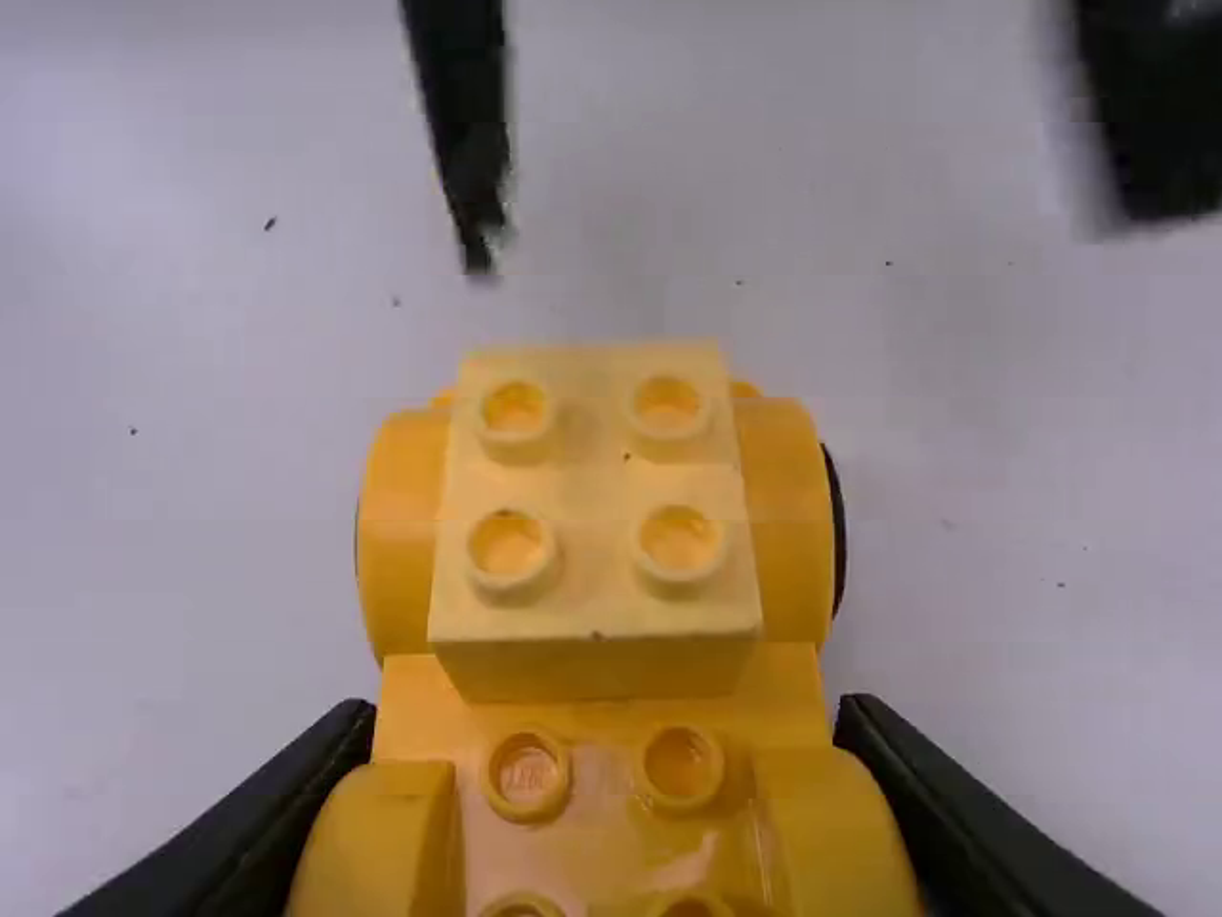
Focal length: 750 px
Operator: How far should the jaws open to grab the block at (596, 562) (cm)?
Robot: 3.2
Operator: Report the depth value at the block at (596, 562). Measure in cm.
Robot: 7.5
